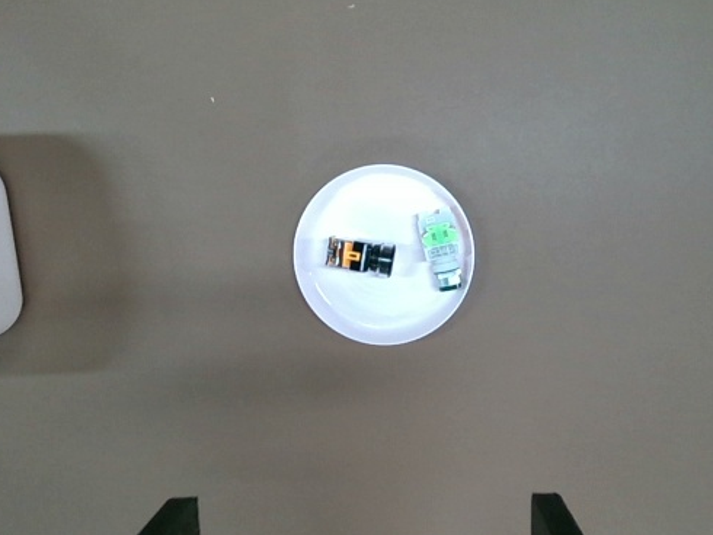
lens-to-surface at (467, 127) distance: 0.57 m
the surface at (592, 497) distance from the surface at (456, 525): 0.16 m
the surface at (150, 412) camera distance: 0.64 m
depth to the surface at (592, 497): 0.59 m
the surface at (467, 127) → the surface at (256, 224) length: 0.24 m
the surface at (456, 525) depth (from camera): 0.61 m
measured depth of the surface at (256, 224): 0.60 m
